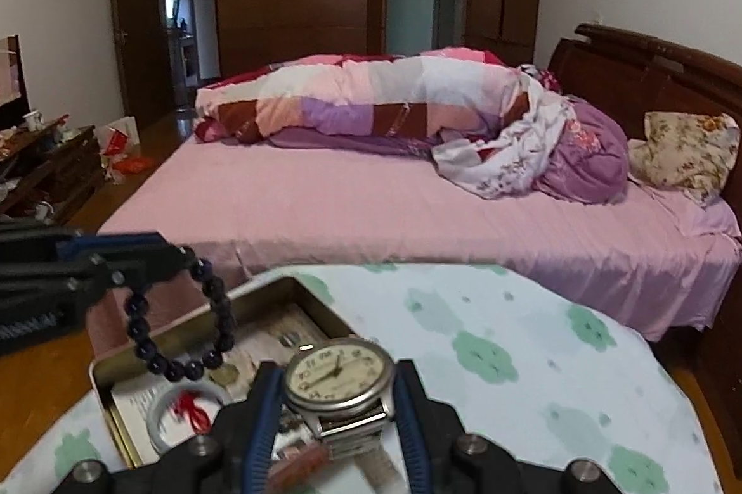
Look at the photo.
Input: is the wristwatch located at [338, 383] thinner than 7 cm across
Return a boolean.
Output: true
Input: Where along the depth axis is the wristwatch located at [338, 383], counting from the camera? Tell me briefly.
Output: The estimated depth of the wristwatch located at [338, 383] from the camera is 11.2 cm.
